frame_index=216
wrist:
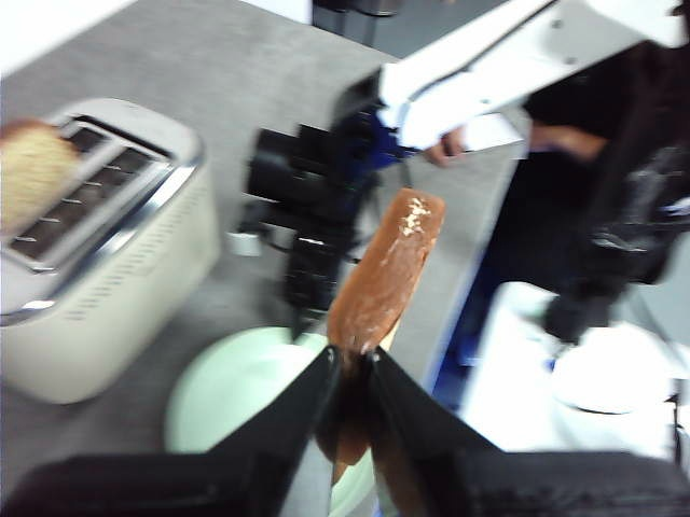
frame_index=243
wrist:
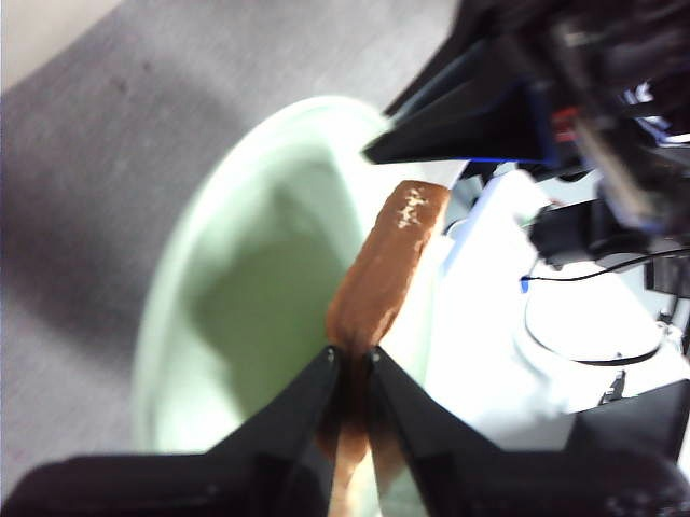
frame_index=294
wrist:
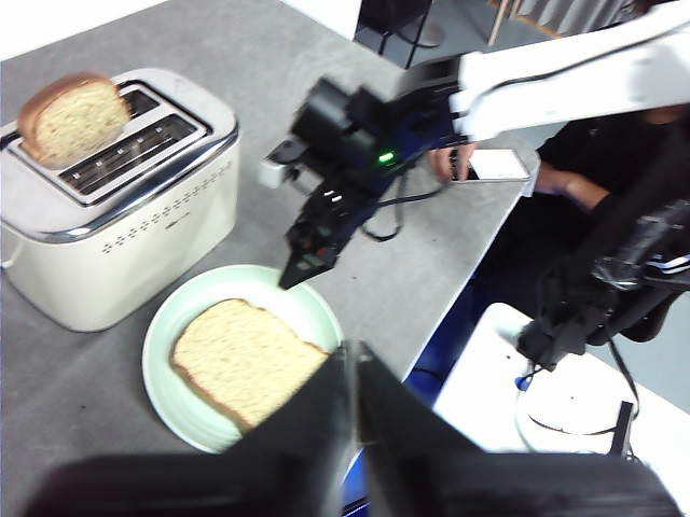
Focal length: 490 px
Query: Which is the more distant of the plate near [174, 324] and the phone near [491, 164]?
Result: the phone
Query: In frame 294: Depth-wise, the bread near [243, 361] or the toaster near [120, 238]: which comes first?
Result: the toaster
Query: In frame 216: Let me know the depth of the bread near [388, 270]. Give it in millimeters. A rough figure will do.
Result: approx. 132 mm
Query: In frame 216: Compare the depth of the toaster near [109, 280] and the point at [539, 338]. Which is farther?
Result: the point at [539, 338]
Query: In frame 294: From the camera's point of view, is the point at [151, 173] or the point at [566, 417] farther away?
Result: the point at [566, 417]
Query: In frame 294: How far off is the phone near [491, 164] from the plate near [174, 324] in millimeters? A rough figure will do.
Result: approx. 609 mm
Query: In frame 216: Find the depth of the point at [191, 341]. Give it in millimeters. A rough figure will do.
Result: approx. 544 mm
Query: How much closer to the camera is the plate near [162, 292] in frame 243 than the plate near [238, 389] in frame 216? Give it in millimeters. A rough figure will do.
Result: 322 mm
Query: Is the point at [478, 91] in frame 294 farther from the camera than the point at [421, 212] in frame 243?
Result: yes
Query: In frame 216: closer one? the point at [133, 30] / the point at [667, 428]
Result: the point at [667, 428]
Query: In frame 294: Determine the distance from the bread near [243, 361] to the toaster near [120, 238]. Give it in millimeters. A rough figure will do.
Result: approx. 183 mm
